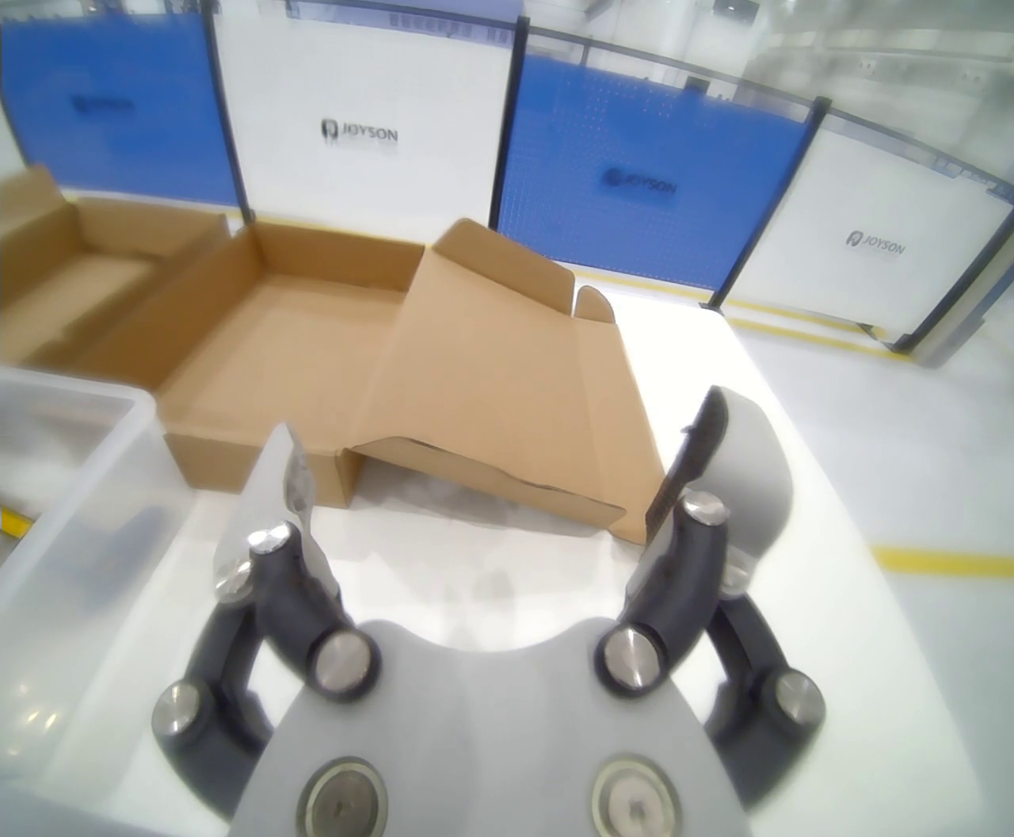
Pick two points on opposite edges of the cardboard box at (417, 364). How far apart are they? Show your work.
Real span ~ 48.9 cm
Edge pixels: (114, 329), (637, 391)
Span in pixels = sqrt((637 - 114)**2 + (391 - 329)**2) = 527 px
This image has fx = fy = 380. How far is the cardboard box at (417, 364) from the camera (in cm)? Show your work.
Depth = focal length * real span / span in pixels = 380 * 48.9 / 527 = 35.3 cm
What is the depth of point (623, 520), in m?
0.304
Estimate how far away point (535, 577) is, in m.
0.269
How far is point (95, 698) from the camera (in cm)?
18.5
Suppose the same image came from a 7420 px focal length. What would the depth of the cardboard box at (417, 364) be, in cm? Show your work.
Depth = focal length * real span / span in pixels = 7420 * 48.9 / 527 = 688.5 cm
